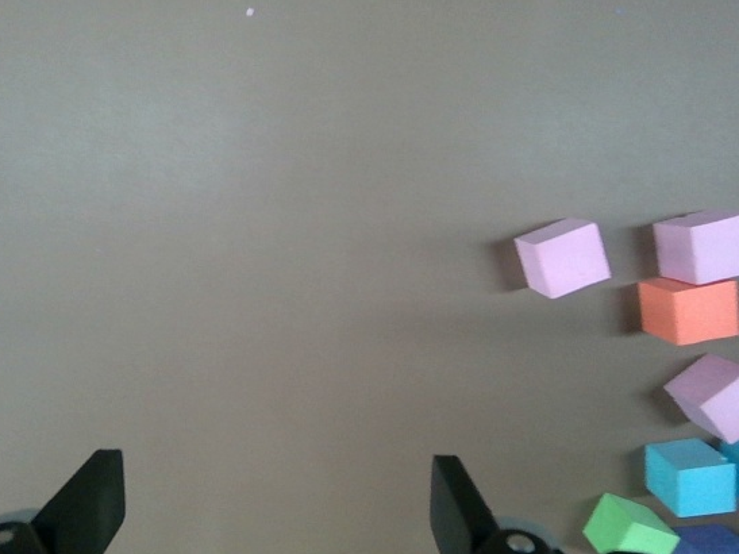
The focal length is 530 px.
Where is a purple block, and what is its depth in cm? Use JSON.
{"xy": [564, 257], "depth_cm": 52.5}
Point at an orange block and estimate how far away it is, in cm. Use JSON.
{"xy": [682, 312], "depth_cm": 53.6}
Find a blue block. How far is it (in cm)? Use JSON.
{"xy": [692, 477], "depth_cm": 57.5}
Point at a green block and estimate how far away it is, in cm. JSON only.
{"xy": [620, 524], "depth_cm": 60.1}
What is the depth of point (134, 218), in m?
0.586
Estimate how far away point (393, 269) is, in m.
0.593
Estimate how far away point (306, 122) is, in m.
0.564
